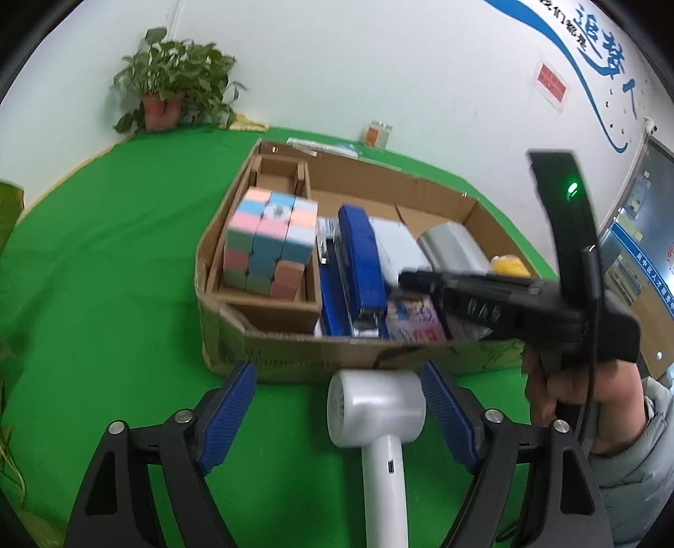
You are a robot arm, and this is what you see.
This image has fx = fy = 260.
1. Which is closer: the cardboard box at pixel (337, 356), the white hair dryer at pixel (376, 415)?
white hair dryer
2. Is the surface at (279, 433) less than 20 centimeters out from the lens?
yes
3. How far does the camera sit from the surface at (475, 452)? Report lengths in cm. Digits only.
6.0
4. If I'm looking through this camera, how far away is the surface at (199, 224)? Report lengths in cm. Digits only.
29.7
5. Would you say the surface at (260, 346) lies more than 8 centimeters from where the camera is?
yes
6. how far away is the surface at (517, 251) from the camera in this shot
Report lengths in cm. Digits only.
37.1
